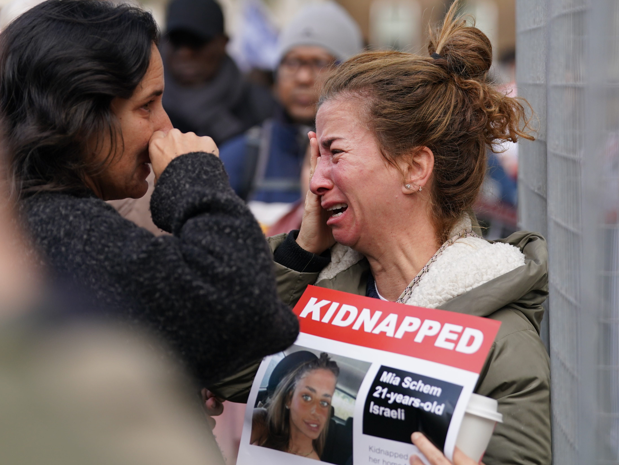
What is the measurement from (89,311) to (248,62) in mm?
7774

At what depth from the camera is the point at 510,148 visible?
13.3 feet

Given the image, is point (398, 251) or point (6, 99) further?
point (398, 251)

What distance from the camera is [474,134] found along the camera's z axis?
206 centimetres

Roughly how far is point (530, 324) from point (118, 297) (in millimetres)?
1071

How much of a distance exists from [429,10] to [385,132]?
834 mm

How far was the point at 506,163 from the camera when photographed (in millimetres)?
5709

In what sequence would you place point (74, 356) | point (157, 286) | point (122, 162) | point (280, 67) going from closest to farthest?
point (74, 356), point (157, 286), point (122, 162), point (280, 67)

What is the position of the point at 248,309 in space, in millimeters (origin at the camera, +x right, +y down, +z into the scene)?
(-112, 141, 1260)

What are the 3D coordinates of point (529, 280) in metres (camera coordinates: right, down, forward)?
(0.56, 0.12, 1.76)

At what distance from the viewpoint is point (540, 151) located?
7.08 ft

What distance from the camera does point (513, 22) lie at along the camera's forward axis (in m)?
19.6

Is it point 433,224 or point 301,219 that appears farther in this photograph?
point 301,219

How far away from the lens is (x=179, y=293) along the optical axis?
4.08 feet

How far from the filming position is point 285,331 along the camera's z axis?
4.40 ft

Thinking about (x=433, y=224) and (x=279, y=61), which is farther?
(x=279, y=61)

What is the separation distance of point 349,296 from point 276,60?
5.43 metres

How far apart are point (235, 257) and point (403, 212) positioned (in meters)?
0.92

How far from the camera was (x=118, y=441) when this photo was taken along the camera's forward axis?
30.9 inches

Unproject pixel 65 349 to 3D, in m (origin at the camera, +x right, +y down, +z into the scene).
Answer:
(-0.28, 0.14, 0.80)

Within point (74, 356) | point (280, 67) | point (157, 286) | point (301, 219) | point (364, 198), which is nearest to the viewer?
point (74, 356)

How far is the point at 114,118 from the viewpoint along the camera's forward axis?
4.94 feet

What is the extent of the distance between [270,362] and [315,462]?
0.28 metres
